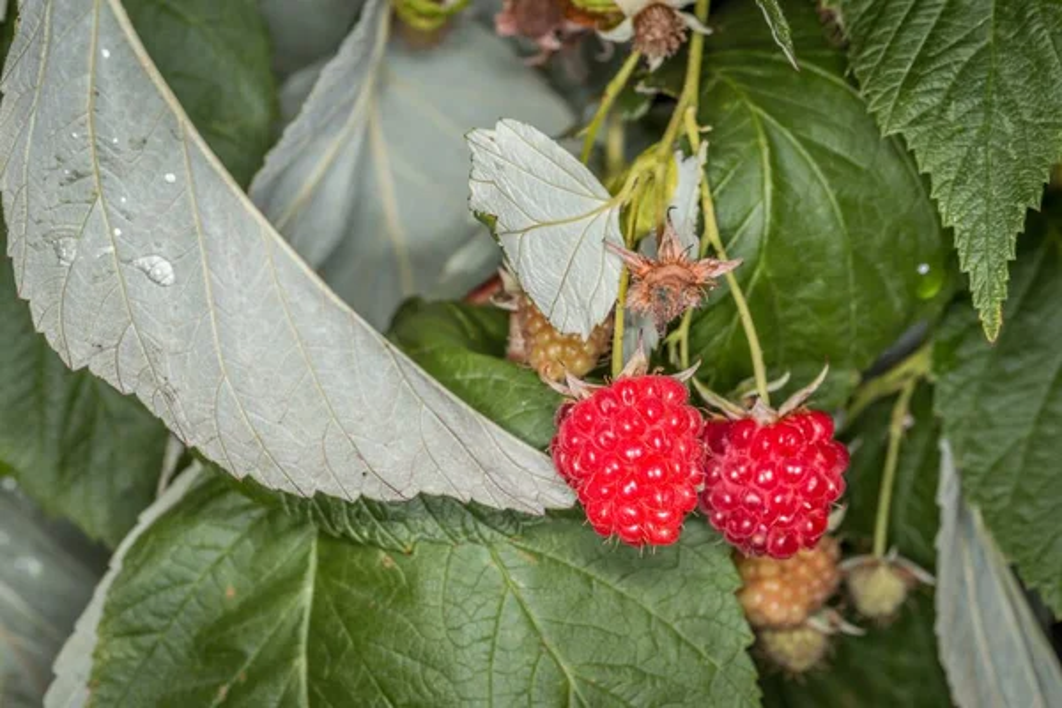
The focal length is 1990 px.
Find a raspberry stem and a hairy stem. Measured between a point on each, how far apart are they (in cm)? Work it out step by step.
Raspberry stem: pixel (728, 277), depth ≈ 24.2 cm
Hairy stem: pixel (623, 291), depth ≈ 23.4 cm
Gap across the image ≈ 1.3 cm
Depth gap = 24.2 − 23.4 = 0.8 cm
Straight-line distance = √(gap across the image² + depth gap²) = √(1.3² + 0.8²) = 1.5 cm
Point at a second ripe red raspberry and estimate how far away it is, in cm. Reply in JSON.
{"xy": [634, 457], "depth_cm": 22.4}
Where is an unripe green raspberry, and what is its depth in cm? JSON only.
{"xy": [877, 590], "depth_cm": 28.6}
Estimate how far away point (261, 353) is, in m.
0.230
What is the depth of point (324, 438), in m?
0.230
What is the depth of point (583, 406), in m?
0.229
